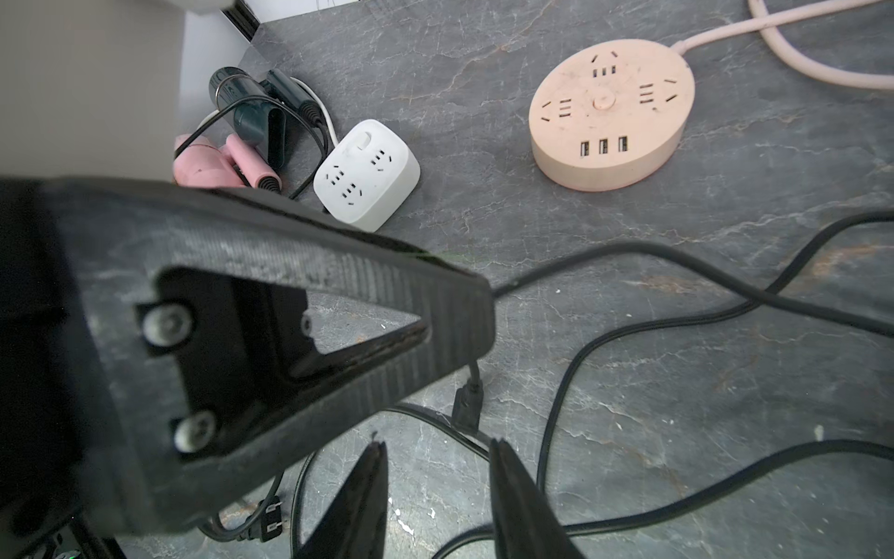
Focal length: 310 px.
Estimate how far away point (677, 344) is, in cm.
19.4
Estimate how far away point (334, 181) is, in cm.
32.1
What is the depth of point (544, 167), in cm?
25.5
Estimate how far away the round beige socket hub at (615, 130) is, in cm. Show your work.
Actual span ≈ 11.2 cm
Endpoints: (603, 42), (623, 185)
Span in the image = √((623 − 603)² + (185 − 42)²) = 144 px
Depth = focal length × actual span / span in the image = 310 × 11.2 / 144 = 24.1 cm
